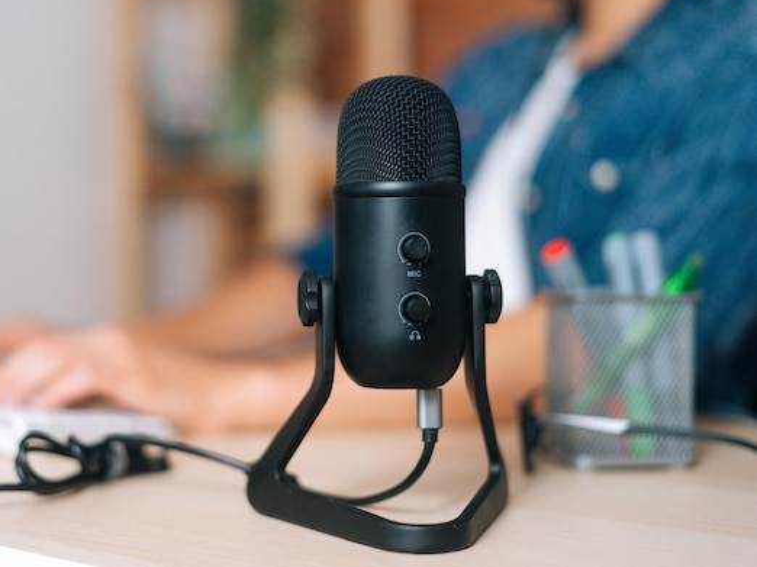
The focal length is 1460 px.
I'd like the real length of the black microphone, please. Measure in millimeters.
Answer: 149
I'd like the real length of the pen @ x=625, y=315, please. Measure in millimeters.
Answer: 138
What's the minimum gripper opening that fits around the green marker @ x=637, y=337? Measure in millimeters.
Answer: 12
